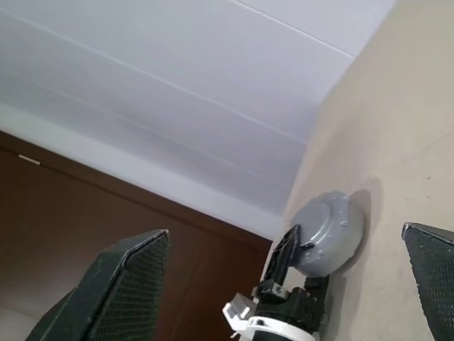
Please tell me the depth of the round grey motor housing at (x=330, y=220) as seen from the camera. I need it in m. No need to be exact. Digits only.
0.33
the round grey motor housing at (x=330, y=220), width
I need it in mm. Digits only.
58
